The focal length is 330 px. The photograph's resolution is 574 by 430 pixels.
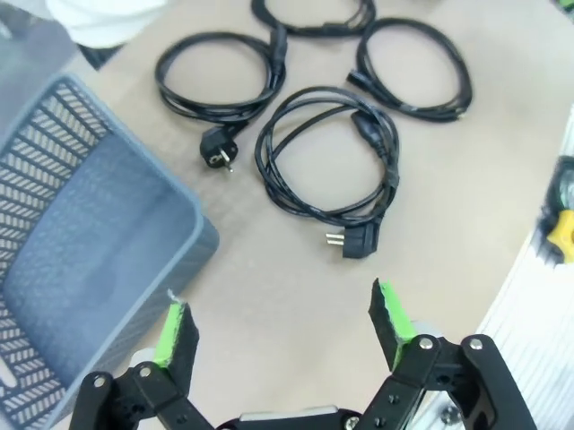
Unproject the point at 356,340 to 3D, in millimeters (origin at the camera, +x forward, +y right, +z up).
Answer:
(327, 72, -129)

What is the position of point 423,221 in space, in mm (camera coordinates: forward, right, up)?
(349, 153, -2)

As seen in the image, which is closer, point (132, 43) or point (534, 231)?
point (132, 43)

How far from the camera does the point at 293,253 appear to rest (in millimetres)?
340

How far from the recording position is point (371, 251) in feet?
1.04

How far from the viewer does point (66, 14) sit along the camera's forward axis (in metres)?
0.35

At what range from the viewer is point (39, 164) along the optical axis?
282 millimetres

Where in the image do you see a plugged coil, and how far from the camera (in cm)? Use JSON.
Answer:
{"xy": [327, 161], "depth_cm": 35.6}

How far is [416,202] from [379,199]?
46mm

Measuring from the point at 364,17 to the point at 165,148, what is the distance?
1.054 feet

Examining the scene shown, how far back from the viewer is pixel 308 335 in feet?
1.07

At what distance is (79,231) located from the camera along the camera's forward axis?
0.33 meters

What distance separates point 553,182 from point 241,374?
0.65m

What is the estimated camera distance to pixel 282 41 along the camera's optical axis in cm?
34.7

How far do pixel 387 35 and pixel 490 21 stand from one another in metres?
0.23

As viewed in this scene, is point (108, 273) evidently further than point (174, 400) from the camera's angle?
Yes

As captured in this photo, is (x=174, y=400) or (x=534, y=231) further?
(x=534, y=231)

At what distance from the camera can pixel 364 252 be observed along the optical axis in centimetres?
31.1
